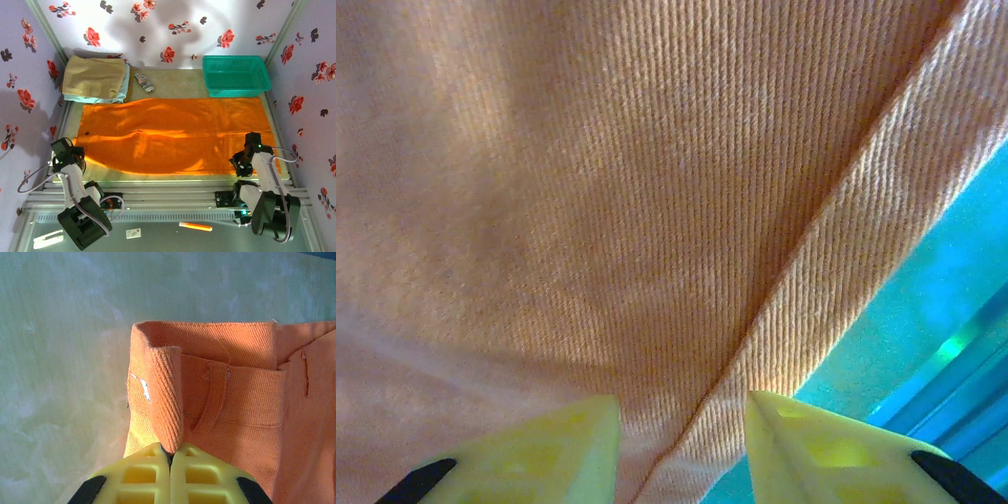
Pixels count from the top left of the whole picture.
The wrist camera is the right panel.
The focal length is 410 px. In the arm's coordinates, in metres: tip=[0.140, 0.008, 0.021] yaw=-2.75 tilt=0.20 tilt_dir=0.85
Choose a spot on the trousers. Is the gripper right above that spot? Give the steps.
Trousers: pixel (651, 211)
Going straight down, the gripper lands at: (690, 372)
Gap right in the image ≈ -0.008 m
Gap up in the image ≈ 0.042 m
Image right, in the arm's axes = (cos(yaw), sin(yaw)) = (cos(-2.75), sin(-2.75)) = (-0.924, -0.382)
Image up, in the arm's axes = (-sin(yaw), cos(yaw)) = (0.382, -0.924)
Move = gap right · image right + gap up · image up = -0.008 · (-0.924, -0.382) + 0.042 · (0.382, -0.924) = (0.023, -0.036) m
Target = tip + move = (0.140, 0.008) + (0.023, -0.036) = (0.163, -0.028) m
Length of the move = √(0.023² + (-0.036)²) = 0.043 m
Lined up (within 0.02 m)? 0.043 ≥ 0.02, so no
